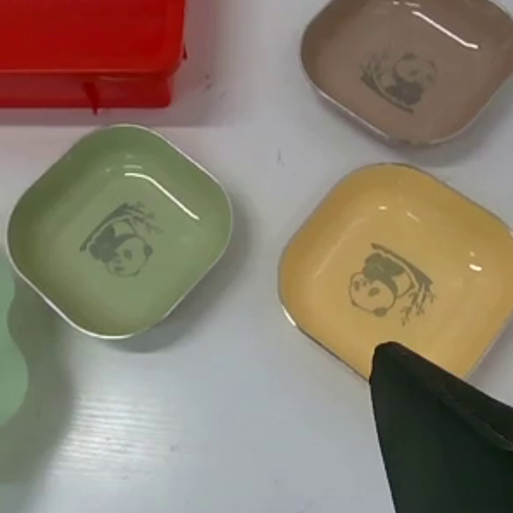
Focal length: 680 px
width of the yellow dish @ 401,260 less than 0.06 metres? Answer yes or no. No
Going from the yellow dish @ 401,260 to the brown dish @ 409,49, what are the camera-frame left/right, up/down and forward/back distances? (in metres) Right: 0.023 metres, up: 0.168 metres, forward: 0.053 metres
